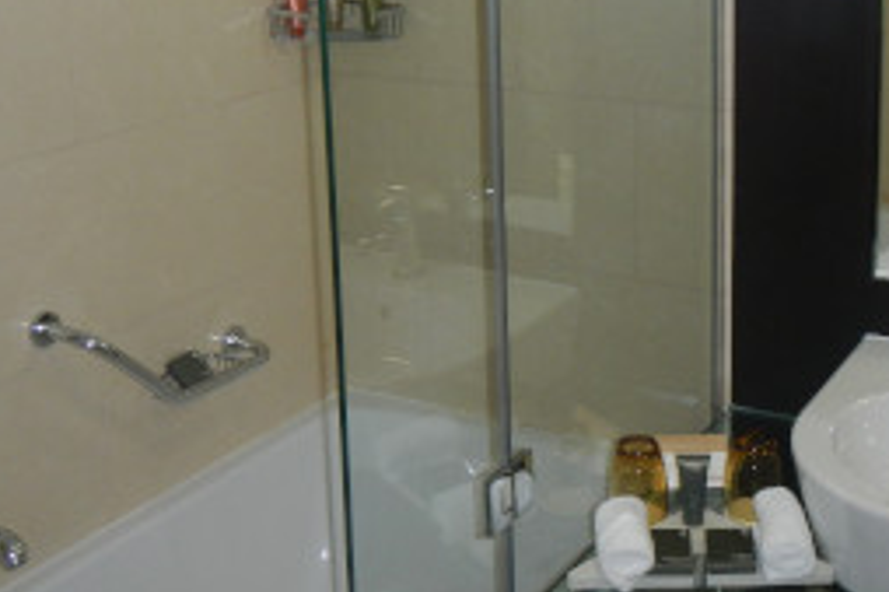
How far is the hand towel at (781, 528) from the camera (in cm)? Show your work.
Endpoints: (775, 486), (792, 583)
True size ≈ 12.2 cm
Size in the image = √((792 - 775)² + (583 - 486)²) = 98 px
Focal length ≈ 1410 px
Depth = focal length · true size / size in the image = 1410 · 12.2 / 98 = 175.5 cm
